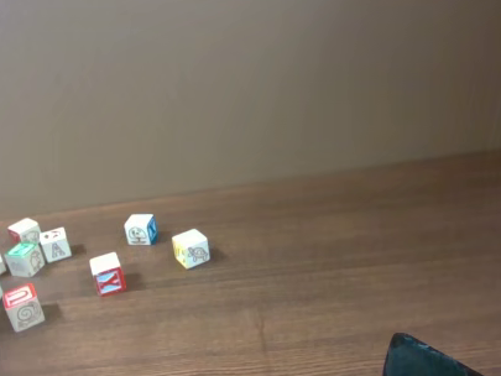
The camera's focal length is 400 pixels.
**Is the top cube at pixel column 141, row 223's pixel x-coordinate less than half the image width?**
yes

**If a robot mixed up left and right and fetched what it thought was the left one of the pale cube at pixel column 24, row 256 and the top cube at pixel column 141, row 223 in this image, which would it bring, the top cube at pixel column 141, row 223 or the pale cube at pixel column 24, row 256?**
the top cube

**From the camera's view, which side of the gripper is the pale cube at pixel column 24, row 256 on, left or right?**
left

